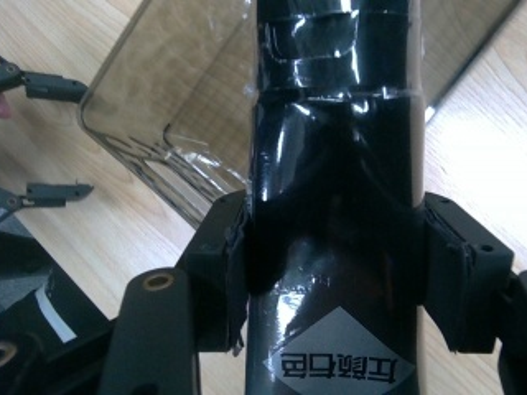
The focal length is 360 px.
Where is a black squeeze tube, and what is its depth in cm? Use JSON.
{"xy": [336, 190], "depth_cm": 7.5}
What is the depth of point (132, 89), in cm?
22.0
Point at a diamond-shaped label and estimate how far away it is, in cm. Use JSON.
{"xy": [336, 361], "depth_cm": 7.6}
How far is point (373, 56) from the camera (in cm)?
7.2
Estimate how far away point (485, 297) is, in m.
0.071
